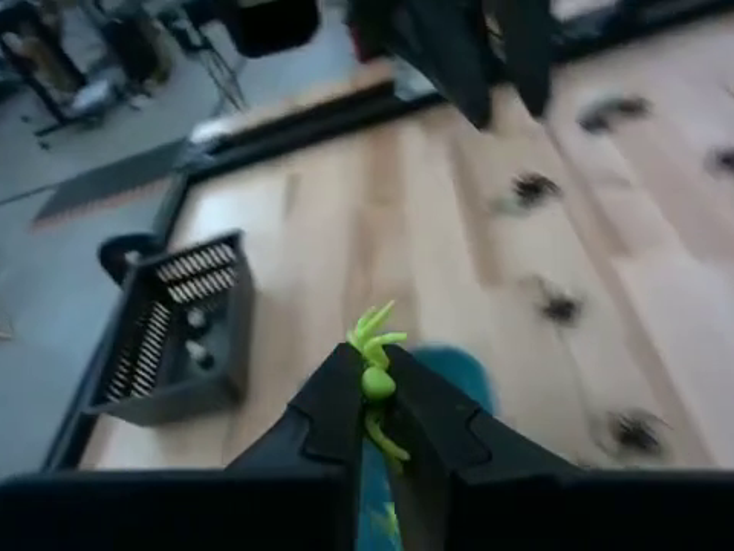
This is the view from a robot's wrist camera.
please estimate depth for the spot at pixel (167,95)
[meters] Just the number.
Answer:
3.750
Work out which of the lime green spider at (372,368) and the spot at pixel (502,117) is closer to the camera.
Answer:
lime green spider at (372,368)
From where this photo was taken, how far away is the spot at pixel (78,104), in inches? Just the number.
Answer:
151.9
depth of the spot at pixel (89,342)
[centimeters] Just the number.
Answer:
191.7
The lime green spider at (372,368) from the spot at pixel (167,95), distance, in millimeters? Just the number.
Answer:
4224
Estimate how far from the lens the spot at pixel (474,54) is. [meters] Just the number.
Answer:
0.164
